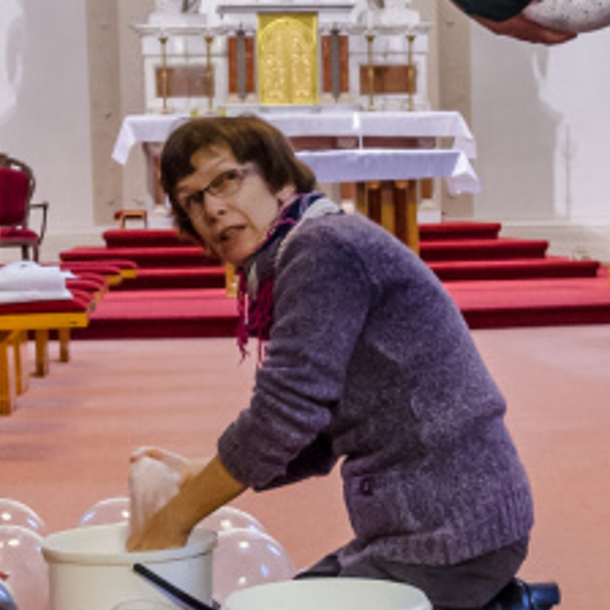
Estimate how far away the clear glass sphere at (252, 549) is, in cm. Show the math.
Edges: (223, 508), (223, 602)
Real size ≈ 13.9 cm
Size in the image = 602 − 508 = 94 px
Focal length ≈ 1880 px
Depth = focal length × real size ÷ size in the image = 1880 × 13.9 ÷ 94 = 278.0 cm
